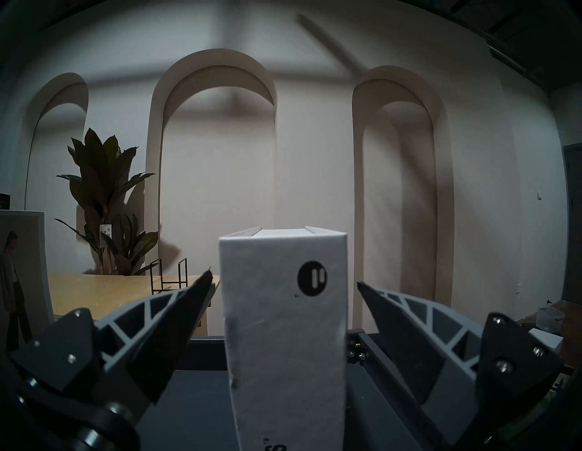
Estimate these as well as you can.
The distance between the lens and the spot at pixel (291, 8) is 1.39 meters.
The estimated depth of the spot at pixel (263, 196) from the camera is 1.55 meters.
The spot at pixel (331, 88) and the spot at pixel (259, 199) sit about 0.90 meters from each other.
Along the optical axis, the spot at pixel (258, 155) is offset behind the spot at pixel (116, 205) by 0.31 meters.
